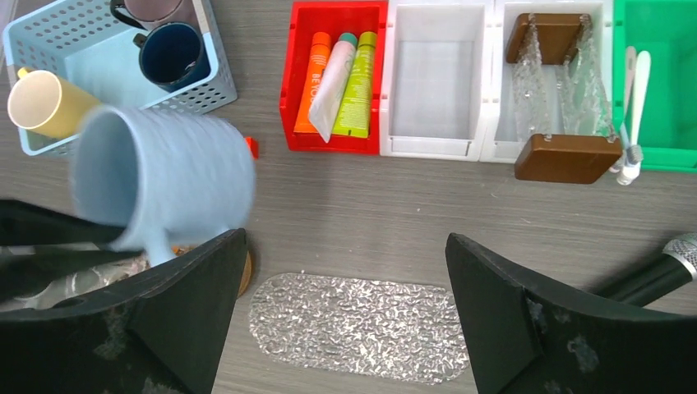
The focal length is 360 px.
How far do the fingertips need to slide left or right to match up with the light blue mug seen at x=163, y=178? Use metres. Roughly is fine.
Left 0.11 metres

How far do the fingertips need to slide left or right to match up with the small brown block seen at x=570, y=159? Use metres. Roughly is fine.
Right 0.21 metres

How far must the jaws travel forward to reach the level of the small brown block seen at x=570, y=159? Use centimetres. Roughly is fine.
Roughly 16 centimetres

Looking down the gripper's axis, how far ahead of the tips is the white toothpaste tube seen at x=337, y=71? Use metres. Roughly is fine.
Roughly 0.33 metres

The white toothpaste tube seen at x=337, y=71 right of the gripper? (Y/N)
N

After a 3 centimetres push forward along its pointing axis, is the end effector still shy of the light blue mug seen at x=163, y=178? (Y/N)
Y

